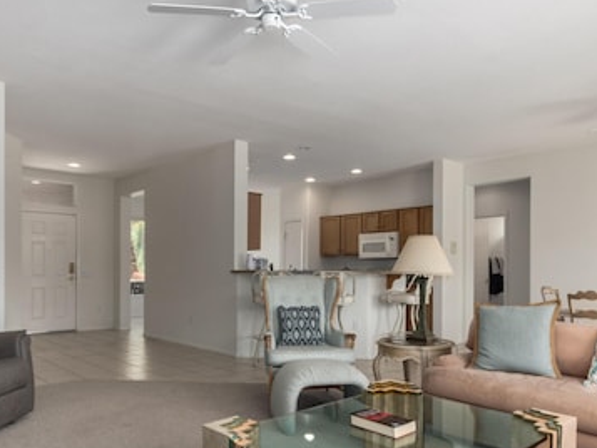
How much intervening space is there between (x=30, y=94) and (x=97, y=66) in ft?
3.53

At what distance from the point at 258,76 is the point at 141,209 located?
7.34m

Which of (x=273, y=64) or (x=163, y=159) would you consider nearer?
(x=273, y=64)

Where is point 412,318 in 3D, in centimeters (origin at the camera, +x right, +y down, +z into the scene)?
(146, 124, 700)

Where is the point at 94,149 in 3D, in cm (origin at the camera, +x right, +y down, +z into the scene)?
(-265, -96, 663)

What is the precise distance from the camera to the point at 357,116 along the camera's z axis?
540cm

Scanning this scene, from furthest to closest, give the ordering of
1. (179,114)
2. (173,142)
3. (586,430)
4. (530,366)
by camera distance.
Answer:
(173,142) → (179,114) → (530,366) → (586,430)

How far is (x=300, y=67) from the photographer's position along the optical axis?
13.2 ft

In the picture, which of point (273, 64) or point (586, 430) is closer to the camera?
point (586, 430)

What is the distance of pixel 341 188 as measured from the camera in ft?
32.6

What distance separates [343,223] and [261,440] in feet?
24.7

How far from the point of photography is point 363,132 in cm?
610

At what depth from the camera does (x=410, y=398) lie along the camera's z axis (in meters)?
3.01

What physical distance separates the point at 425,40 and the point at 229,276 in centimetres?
377

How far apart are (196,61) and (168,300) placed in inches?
174

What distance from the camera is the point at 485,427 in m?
2.55

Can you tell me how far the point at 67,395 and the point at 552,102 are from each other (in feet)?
16.5

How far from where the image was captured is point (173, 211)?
294 inches

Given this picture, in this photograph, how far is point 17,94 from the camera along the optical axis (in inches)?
177

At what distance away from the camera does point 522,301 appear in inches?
312

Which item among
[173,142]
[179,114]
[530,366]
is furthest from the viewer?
[173,142]

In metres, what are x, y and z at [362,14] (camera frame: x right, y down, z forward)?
(0.29, -1.00, 2.55)

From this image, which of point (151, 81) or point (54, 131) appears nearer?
point (151, 81)
